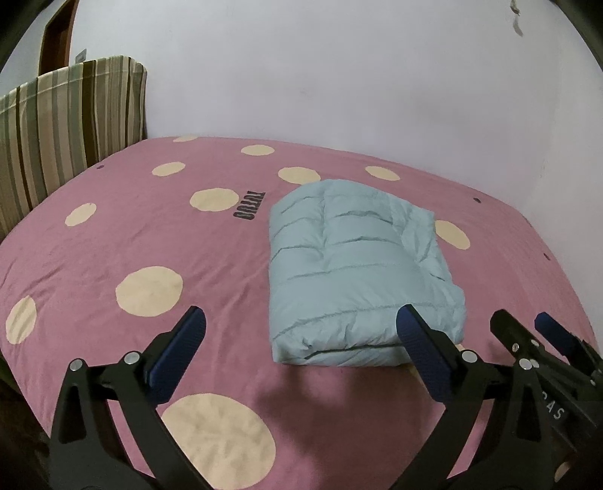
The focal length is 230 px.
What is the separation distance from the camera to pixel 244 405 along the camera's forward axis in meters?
0.180

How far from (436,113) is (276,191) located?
638 millimetres

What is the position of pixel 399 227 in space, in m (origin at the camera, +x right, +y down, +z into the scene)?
(0.154, -0.030, 0.343)

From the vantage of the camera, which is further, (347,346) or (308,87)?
(308,87)

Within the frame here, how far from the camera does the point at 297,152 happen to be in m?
0.737

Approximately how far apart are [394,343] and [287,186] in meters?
0.432

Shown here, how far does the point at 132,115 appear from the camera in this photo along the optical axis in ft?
2.485

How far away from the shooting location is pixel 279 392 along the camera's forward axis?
196mm

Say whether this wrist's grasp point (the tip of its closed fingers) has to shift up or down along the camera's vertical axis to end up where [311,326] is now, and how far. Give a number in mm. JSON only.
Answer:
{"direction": "down", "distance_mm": 36}

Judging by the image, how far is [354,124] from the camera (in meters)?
0.735

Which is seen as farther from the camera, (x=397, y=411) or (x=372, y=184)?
(x=372, y=184)

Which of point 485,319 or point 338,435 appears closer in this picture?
point 338,435

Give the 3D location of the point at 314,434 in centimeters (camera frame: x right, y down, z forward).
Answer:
(1.3, 17.1, 16.3)

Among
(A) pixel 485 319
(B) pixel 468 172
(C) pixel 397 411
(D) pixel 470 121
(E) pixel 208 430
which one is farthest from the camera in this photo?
(B) pixel 468 172

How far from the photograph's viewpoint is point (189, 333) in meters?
0.093

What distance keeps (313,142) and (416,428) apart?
868 millimetres

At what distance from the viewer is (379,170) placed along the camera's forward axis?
27.84 inches

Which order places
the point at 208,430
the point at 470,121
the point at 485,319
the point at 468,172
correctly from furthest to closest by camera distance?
the point at 468,172, the point at 470,121, the point at 485,319, the point at 208,430

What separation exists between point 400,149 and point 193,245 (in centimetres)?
75.0

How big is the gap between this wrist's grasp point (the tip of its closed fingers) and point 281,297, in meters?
0.109

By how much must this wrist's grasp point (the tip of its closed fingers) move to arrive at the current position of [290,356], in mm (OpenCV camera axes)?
(-10, 69, 75)

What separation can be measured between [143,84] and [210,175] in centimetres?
80.8

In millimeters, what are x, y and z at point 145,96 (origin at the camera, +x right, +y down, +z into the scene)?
(-760, -733, 778)

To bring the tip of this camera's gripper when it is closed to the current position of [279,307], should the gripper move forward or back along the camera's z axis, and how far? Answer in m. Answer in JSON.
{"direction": "forward", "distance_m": 0.097}

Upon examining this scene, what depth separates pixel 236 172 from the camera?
57.4cm

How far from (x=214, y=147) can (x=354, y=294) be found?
75.2 centimetres

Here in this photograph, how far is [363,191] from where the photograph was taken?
393mm
